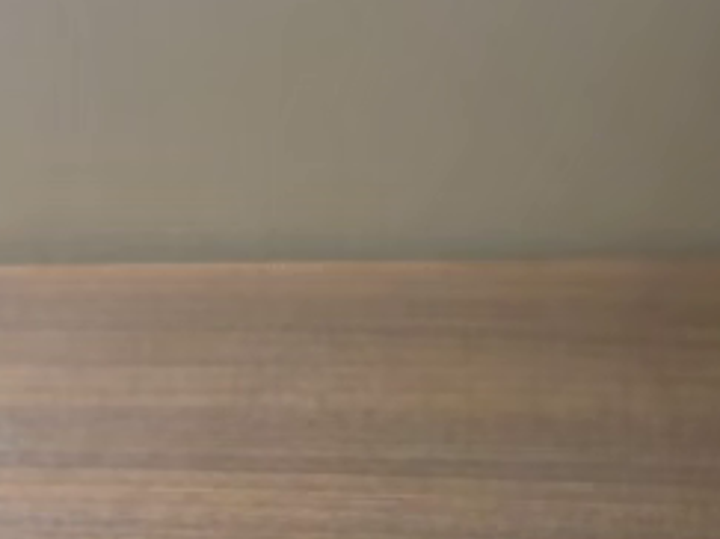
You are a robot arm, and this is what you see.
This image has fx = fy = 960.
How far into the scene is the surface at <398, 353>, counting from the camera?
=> 51.9 centimeters
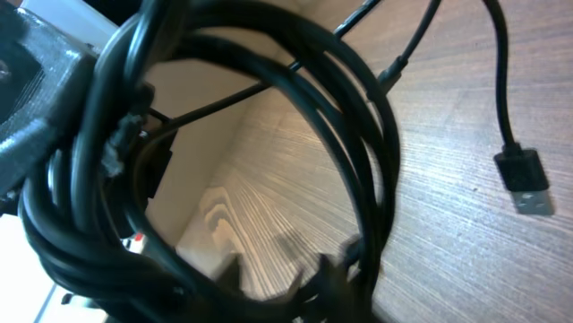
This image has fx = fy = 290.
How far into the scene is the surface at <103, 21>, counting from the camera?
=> 12.6 centimeters
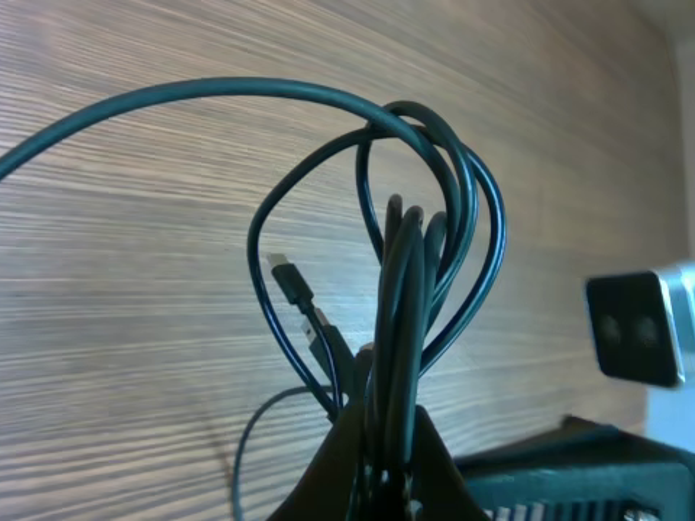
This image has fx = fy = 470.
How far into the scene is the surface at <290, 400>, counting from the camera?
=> 30.5 centimeters
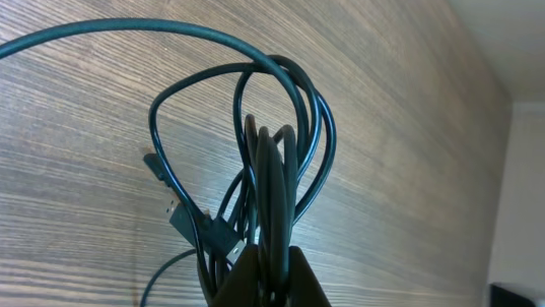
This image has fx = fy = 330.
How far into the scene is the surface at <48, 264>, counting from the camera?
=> 21.7 centimeters
